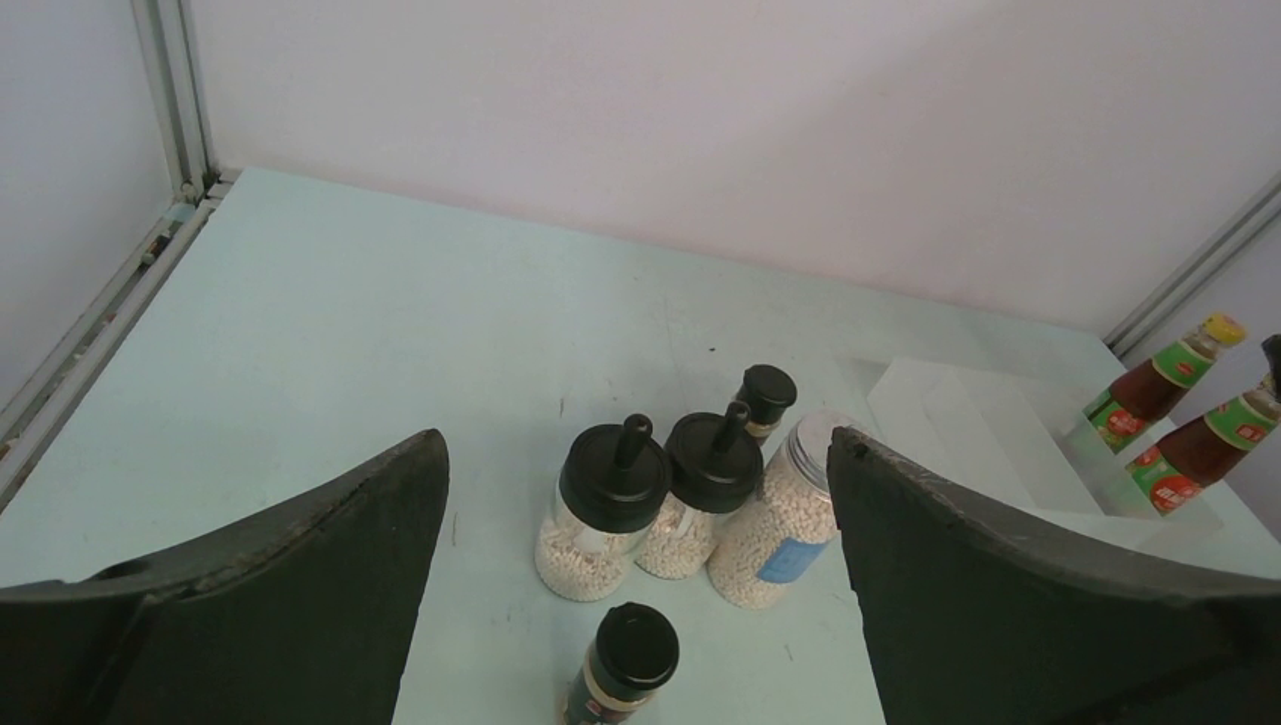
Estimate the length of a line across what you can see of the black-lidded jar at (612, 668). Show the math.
Actual size ≈ 3.6 cm
Endpoints: (586, 656), (657, 689)
Size in pixels = √((657 − 586)² + (689 − 656)²) = 78 px
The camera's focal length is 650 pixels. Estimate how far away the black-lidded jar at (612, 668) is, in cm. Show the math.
Depth = focal length × actual size ÷ size in pixels = 650 × 3.6 ÷ 78 = 30.0 cm
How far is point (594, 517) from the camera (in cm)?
35.7
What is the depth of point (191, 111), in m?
0.598
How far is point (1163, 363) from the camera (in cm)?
59.8
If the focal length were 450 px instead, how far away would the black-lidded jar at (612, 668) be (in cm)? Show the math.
Depth = focal length × actual size ÷ size in pixels = 450 × 3.6 ÷ 78 = 20.8 cm
